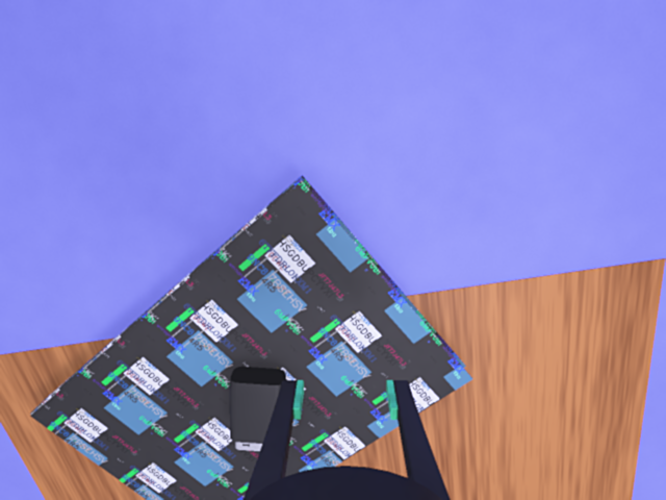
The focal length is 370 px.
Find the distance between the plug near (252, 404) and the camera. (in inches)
7.3
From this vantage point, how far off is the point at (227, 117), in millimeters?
166
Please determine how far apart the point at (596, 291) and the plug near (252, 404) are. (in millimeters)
186
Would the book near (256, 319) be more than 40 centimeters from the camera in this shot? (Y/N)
N
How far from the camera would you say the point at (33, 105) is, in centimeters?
16.4
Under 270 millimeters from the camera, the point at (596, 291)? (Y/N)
Y
